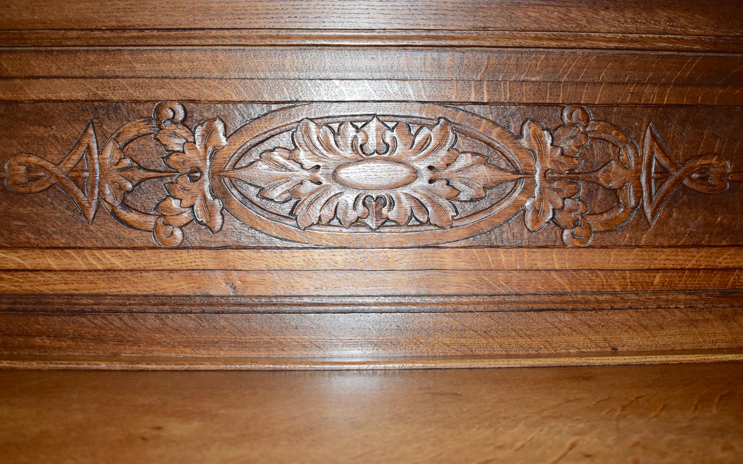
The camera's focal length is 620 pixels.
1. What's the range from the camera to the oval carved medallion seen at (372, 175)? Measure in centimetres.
Approximately 65.4 cm.
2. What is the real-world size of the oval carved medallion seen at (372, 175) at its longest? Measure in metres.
Approximately 0.340 m.
